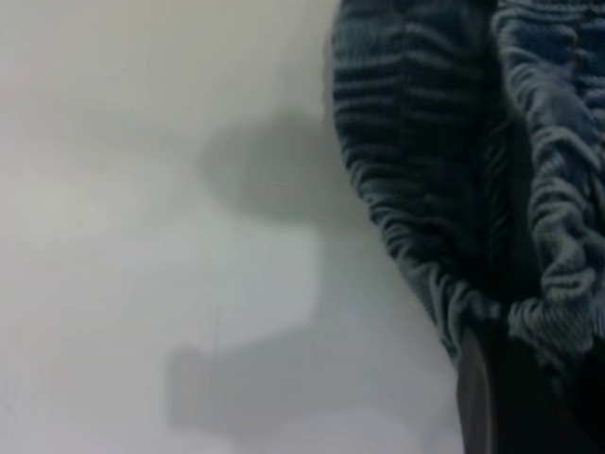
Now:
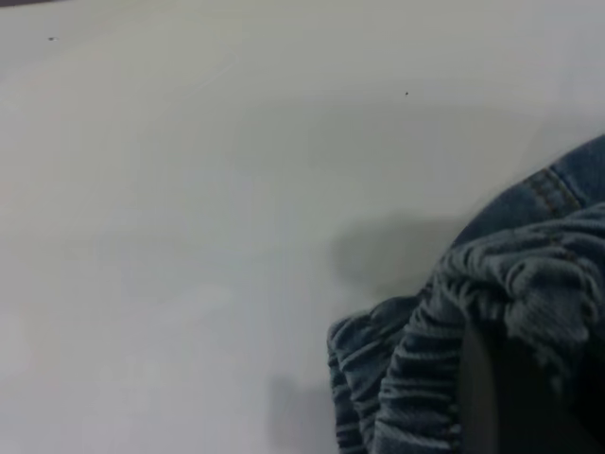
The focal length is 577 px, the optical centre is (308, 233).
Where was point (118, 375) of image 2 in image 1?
out of view
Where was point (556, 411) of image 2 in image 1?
on the gripper
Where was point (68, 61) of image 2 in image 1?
out of view
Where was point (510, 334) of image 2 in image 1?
on the gripper
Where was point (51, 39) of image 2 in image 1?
out of view
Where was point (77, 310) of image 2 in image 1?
out of view
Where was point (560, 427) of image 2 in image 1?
on the gripper
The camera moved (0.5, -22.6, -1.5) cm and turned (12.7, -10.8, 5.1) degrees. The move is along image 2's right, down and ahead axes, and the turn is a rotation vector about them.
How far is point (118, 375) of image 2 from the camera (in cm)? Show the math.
Match in image 1: out of view, so can't triangulate
Depth ≈ 23.9 cm
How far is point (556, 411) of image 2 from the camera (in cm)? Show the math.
Match in image 1: it moves with the camera, so can't triangulate
Depth ≈ 9.1 cm
